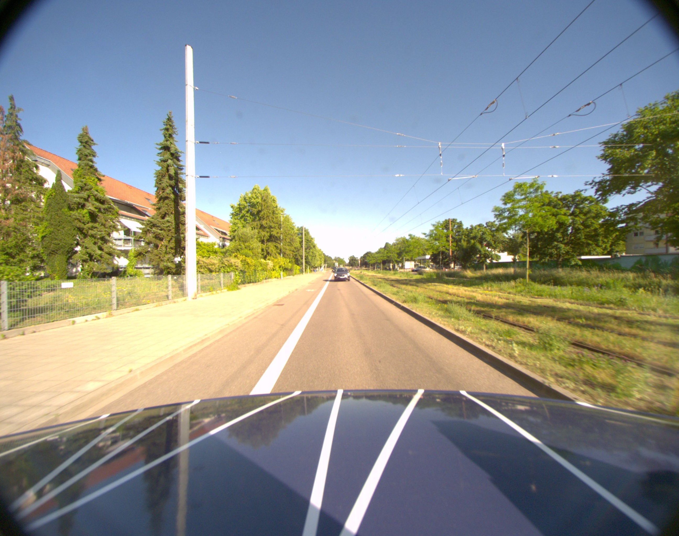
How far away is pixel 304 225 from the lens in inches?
2028

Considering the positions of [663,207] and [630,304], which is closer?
[630,304]

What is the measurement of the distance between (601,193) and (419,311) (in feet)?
56.8

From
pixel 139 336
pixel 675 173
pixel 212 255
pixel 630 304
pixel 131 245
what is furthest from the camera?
pixel 212 255

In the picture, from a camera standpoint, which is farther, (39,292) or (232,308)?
(232,308)

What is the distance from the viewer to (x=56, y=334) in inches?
234

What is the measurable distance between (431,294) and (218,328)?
35.3ft

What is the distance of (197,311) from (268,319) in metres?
3.00

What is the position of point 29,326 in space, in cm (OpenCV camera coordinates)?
(-781, 141, 598)

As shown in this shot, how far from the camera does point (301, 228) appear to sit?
54904 millimetres

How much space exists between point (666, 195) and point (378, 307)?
17.8 metres

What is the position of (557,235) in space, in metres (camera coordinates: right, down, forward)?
(23.38, -3.80, 25.77)

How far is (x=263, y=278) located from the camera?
77.8 feet

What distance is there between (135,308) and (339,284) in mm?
16295

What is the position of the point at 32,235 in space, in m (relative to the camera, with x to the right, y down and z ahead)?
(-17.90, -2.06, 13.86)

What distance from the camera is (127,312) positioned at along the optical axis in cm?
804

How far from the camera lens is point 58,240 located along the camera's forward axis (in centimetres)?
1366

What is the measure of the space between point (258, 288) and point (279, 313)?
404 inches

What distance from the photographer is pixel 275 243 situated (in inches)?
1199

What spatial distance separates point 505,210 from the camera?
1363 centimetres

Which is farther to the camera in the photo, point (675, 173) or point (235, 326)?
point (675, 173)

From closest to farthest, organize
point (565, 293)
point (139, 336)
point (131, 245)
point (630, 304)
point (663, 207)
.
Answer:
point (139, 336), point (630, 304), point (565, 293), point (663, 207), point (131, 245)

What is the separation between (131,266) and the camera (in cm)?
2290
